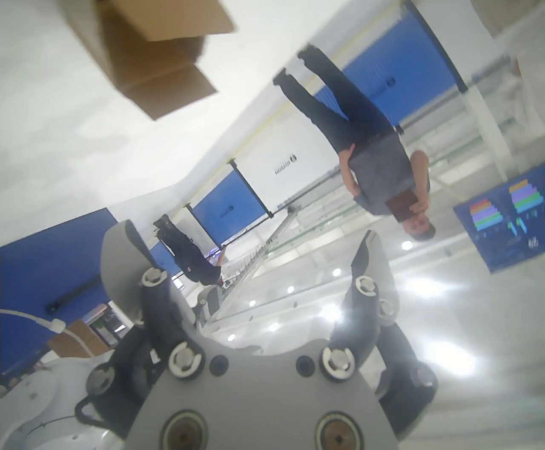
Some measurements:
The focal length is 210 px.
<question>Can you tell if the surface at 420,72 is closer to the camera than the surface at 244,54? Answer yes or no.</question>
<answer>No.</answer>
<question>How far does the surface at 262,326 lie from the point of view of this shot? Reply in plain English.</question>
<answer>In camera coordinates, the surface at 262,326 has a depth of 19.6 feet.</answer>
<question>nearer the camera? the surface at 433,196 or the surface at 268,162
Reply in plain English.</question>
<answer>Weighing the surface at 433,196 against the surface at 268,162 for camera distance, the nearer is the surface at 268,162.</answer>
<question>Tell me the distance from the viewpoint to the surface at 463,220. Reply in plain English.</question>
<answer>From the lens, the surface at 463,220 is about 7.8 feet away.</answer>
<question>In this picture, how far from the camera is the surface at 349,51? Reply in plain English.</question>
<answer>The range from the camera to the surface at 349,51 is 7.5 feet.</answer>
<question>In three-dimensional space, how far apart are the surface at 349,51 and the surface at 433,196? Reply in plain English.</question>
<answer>Taking depth into account, the surface at 349,51 and the surface at 433,196 are 10.3 feet apart.</answer>
